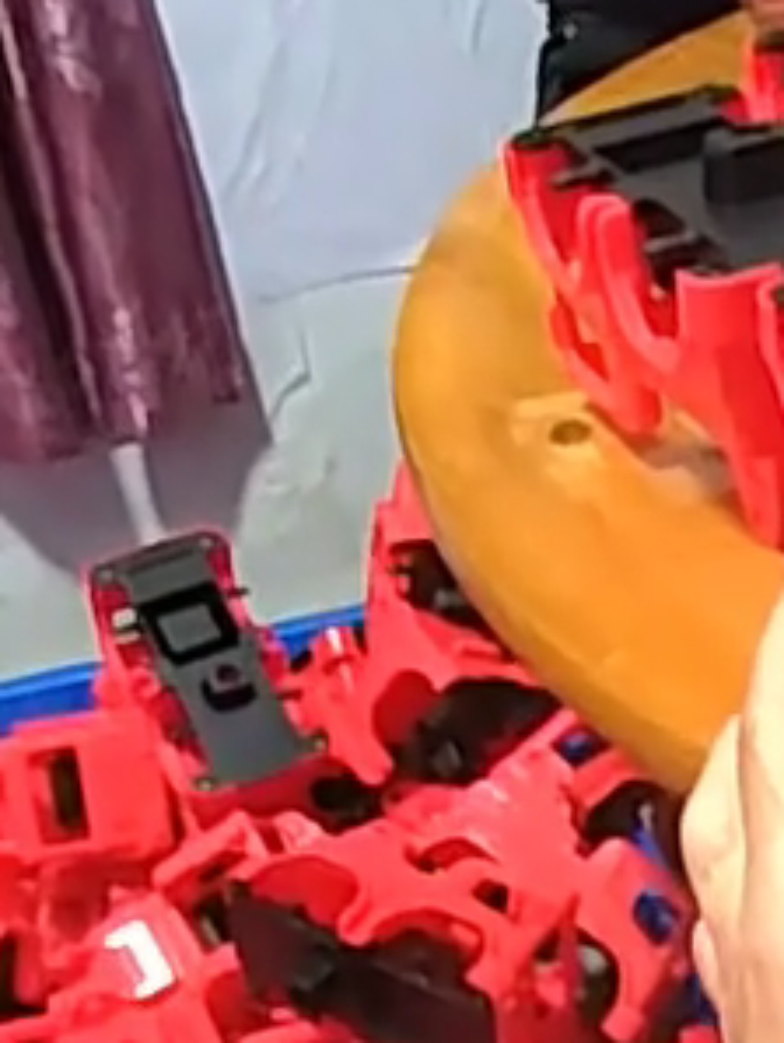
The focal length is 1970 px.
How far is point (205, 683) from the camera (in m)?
1.015
